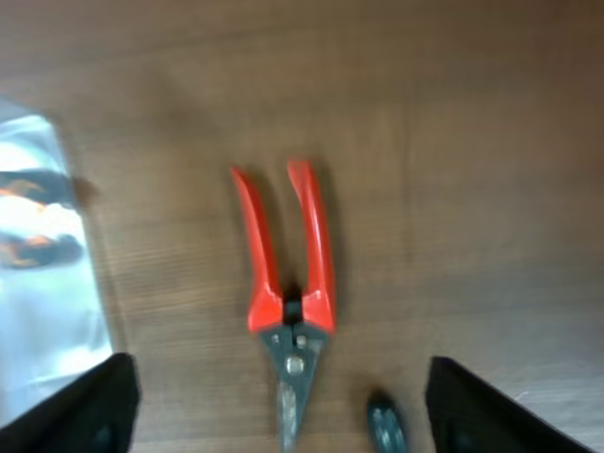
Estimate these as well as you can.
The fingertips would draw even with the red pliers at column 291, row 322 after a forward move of 11.9 cm.
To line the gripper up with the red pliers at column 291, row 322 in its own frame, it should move 0.4 cm to the right and 7.8 cm down.
